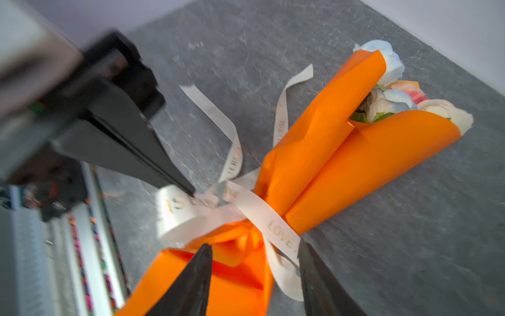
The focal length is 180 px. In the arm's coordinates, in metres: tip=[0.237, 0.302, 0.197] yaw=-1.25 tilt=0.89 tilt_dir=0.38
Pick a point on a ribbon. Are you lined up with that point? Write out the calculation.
Ribbon: pixel (261, 216)
Going straight down, the gripper lands at: (260, 244)
Error right in the picture ≈ 0.002 m
Error up in the picture ≈ 0.028 m
Picture right, in the arm's axes = (cos(yaw), sin(yaw)) = (cos(-1.25), sin(-1.25)) = (0.315, -0.949)
Picture up, in the arm's axes = (-sin(yaw), cos(yaw)) = (0.949, 0.315)
Move = error right · picture right + error up · picture up = 0.002 · (0.315, -0.949) + 0.028 · (0.949, 0.315) = (0.027, 0.007) m
Goal = tip + move = (0.237, 0.302) + (0.027, 0.007) = (0.264, 0.309) m
Length of the move = √(0.027² + 0.007²) = 0.028 m
Lined up (within 0.02 m)? 0.028 ≥ 0.02, so no
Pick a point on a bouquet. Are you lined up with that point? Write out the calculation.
Bouquet: pixel (390, 101)
Going straight down, the gripper lands at: (260, 244)
Error right in the picture ≈ 0.184 m
Error up in the picture ≈ 0.167 m
Picture right, in the arm's axes = (cos(yaw), sin(yaw)) = (cos(-1.25), sin(-1.25)) = (0.315, -0.949)
Picture up, in the arm's axes = (-sin(yaw), cos(yaw)) = (0.949, 0.315)
Move = error right · picture right + error up · picture up = 0.184 · (0.315, -0.949) + 0.167 · (0.949, 0.315) = (0.216, -0.122) m
Goal = tip + move = (0.237, 0.302) + (0.216, -0.122) = (0.453, 0.180) m
Length of the move = √(0.216² + (-0.122)²) = 0.248 m
Lined up (within 0.02 m)? 0.248 ≥ 0.02, so no
